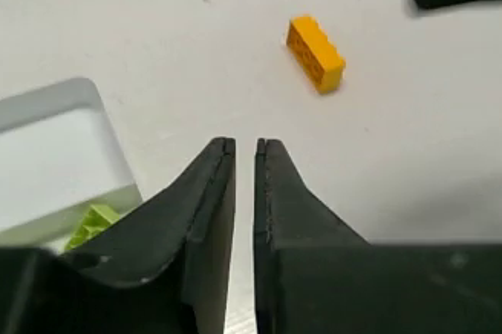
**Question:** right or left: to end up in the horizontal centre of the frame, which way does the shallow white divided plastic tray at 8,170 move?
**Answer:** Right

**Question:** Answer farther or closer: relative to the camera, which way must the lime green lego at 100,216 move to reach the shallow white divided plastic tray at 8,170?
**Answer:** Farther

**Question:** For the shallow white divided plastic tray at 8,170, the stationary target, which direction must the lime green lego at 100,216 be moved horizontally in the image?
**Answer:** Left

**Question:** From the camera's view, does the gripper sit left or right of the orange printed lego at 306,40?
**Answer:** Left

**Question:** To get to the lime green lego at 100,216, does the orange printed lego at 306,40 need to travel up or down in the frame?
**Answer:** Down

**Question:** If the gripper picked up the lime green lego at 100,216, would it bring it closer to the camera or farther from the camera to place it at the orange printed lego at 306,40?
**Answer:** Farther

